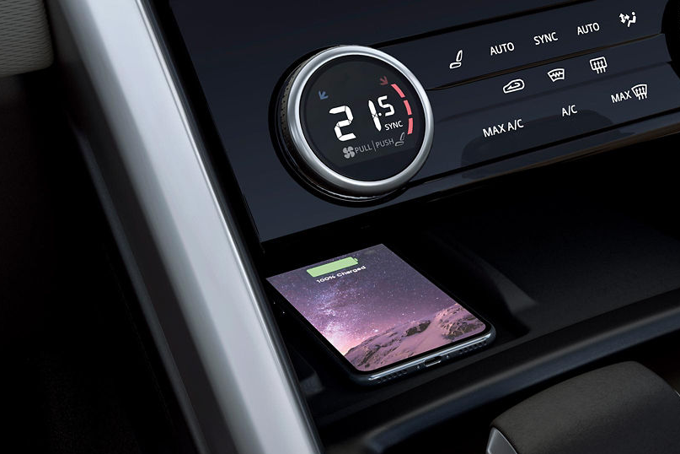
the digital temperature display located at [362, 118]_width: 50 mm.
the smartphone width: 61 mm.
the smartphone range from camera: 628 mm.
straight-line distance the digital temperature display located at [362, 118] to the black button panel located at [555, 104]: 86 mm.
